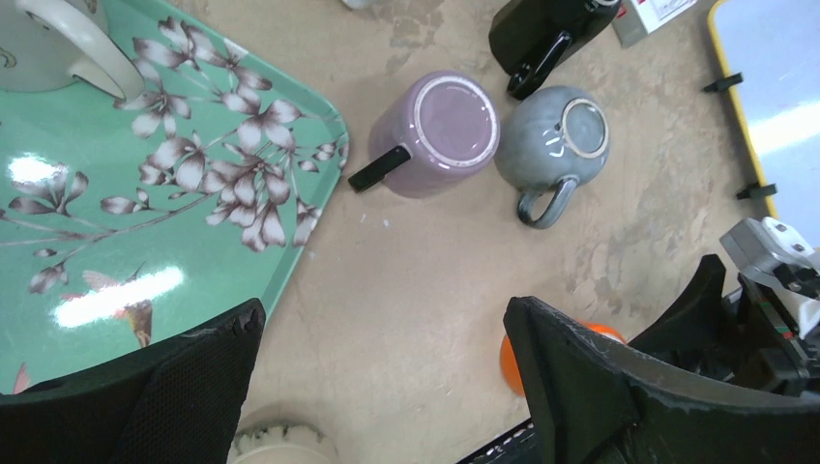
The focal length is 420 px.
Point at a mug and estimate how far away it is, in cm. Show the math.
Location: (553, 147)
Opposite edges: (516, 186), (593, 99)
Size in the image = √((593 − 516)² + (186 − 99)²) = 116 px
Physical size ≈ 10.0 cm
Distance from the camera = focal length × physical size / size in the image = 420 × 10.0 / 116 = 36.2 cm
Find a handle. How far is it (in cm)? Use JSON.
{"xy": [103, 68], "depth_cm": 22.6}
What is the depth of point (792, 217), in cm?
53.2
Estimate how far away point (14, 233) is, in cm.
27.0
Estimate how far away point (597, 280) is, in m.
0.463
